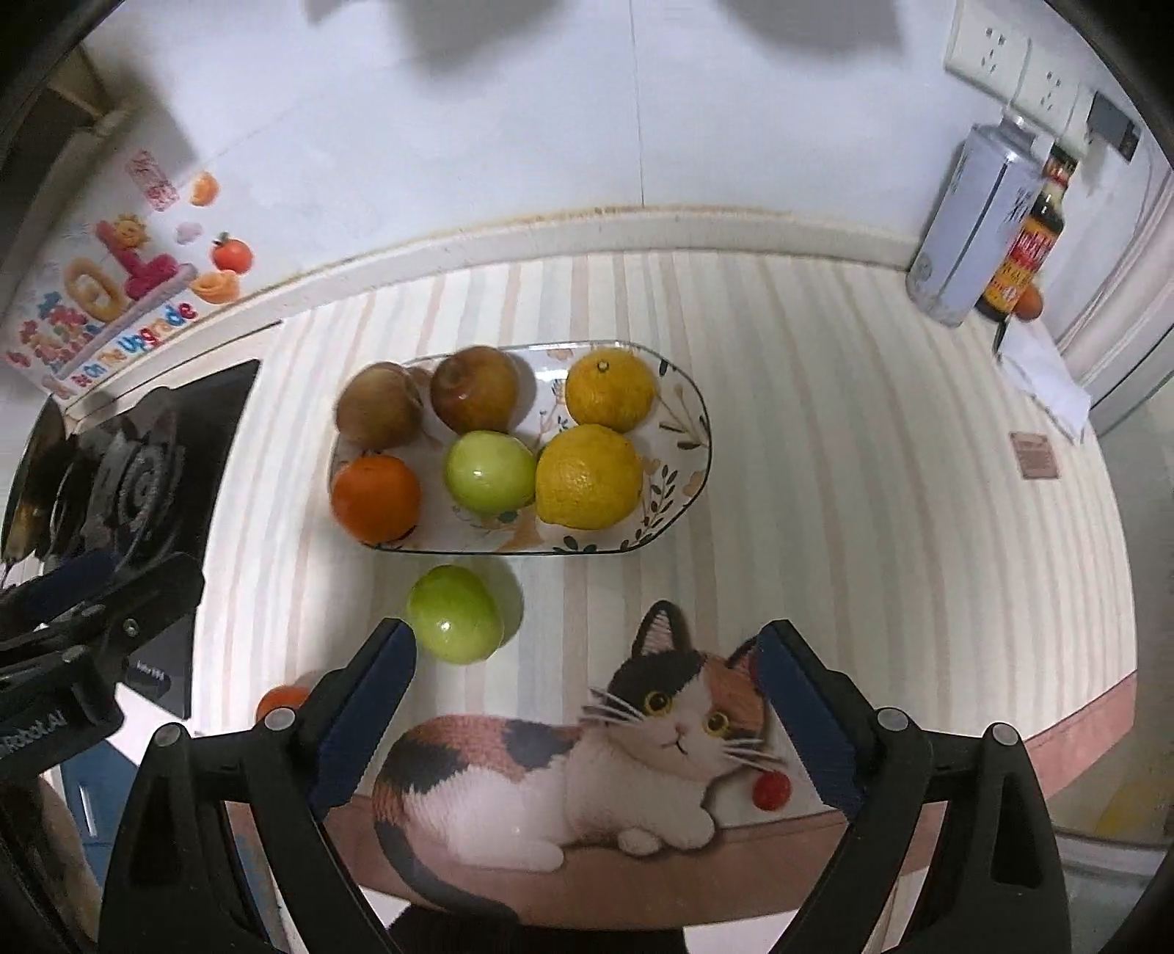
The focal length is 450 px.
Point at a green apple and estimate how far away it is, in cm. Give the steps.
Position in the image: (486, 465)
Edges: (487, 515), (492, 432)
Span in the image = √((492 - 487)² + (515 - 432)²) = 83 px
Actual span ≈ 5.2 cm
Depth = focal length × actual span / span in the image = 450 × 5.2 / 83 = 28.2 cm
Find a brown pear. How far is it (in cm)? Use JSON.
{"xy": [475, 382], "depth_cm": 27.9}
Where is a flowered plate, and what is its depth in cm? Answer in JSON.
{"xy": [670, 442], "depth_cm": 30.6}
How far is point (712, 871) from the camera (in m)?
0.209
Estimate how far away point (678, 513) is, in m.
0.269
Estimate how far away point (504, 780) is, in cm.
24.8
